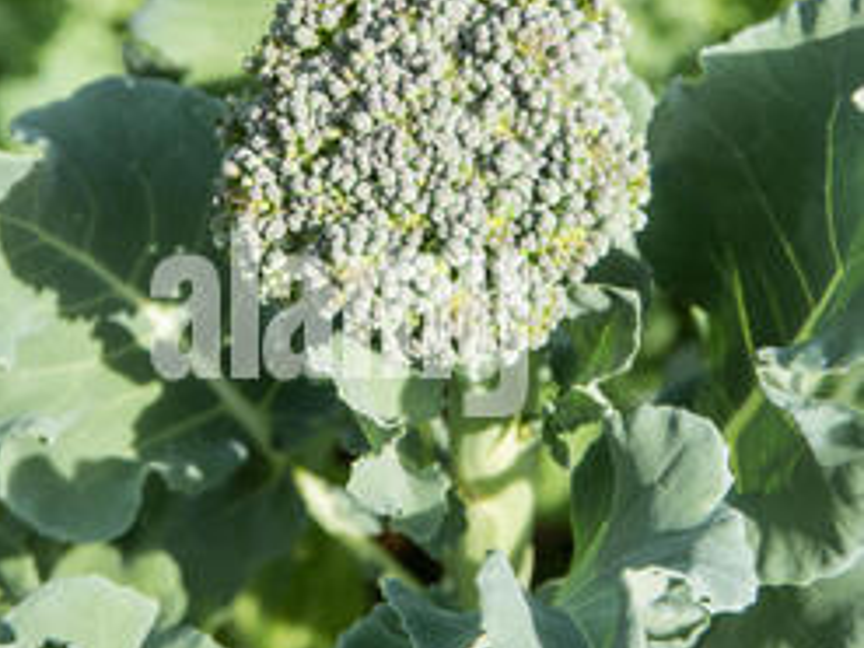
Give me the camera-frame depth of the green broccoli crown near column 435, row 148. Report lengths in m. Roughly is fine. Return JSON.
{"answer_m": 0.57}

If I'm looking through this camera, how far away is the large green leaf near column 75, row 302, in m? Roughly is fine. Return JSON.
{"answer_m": 0.65}

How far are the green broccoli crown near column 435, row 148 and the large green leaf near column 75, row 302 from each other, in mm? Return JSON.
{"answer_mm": 128}

